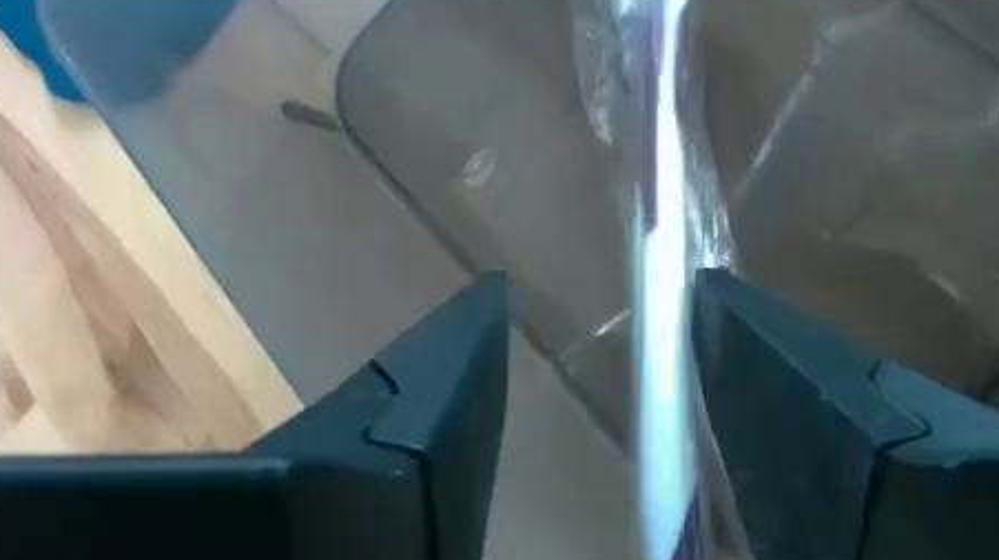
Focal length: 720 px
Operator: For this frame, decide whether the end effector is aligned with the wrapped toothbrush at x=645, y=213 to within 2.2 centimeters. Yes or no?
Robot: yes
Operator: If the gripper moves 6.3 centimeters in the direction it points, is it still short of the wrapped toothbrush at x=645, y=213, or not? Yes or no?
Robot: no
